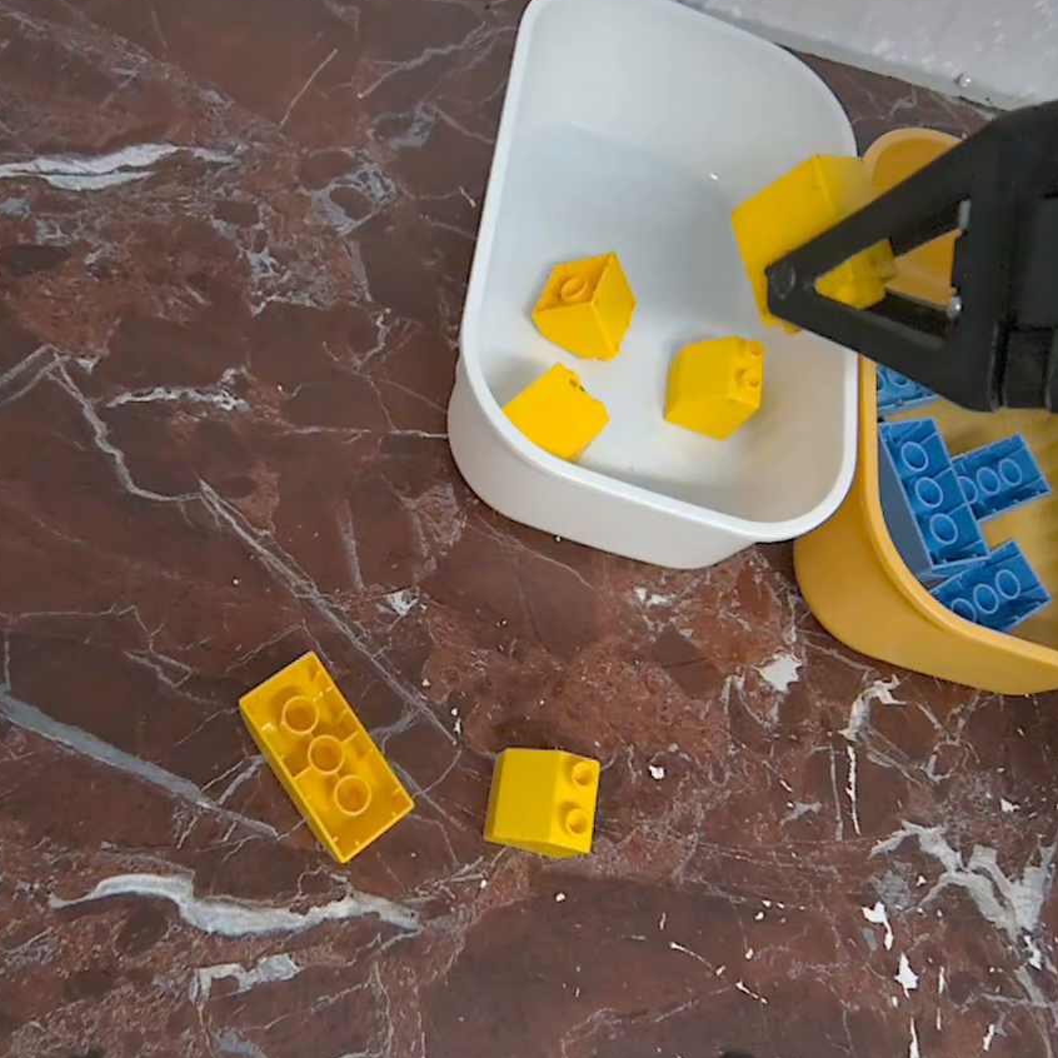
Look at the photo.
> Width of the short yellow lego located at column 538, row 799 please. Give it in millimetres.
Maybe 38 mm.
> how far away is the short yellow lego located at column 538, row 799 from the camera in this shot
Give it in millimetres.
Looks like 305 mm.
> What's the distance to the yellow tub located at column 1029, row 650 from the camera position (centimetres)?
32.2 cm.
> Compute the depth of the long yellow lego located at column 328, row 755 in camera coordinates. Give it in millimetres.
Close to 299 mm.
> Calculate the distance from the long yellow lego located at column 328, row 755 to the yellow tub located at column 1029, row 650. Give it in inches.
It's about 10.6 in.
